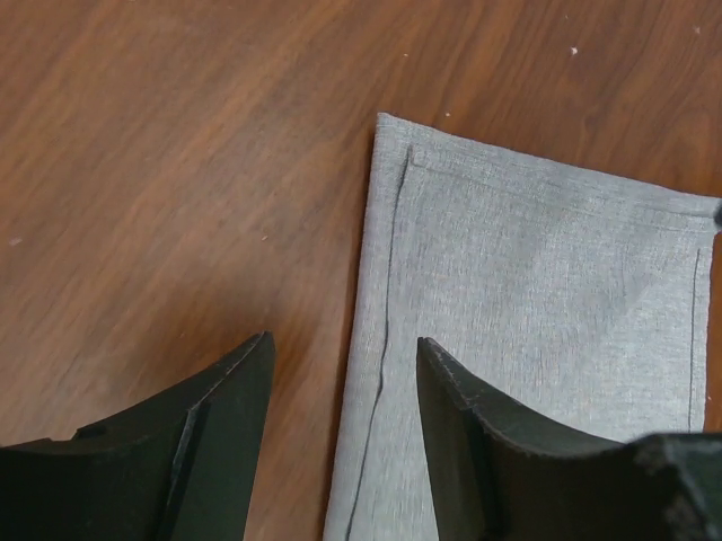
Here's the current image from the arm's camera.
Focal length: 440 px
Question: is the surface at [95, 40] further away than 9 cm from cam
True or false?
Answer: true

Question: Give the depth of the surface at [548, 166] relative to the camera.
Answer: 25.2 cm

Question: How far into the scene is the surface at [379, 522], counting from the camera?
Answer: 21.0 cm

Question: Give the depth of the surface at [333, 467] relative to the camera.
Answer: 20.6 cm

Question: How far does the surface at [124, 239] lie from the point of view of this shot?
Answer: 17.9 cm

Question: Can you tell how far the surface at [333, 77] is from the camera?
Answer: 21.3 cm

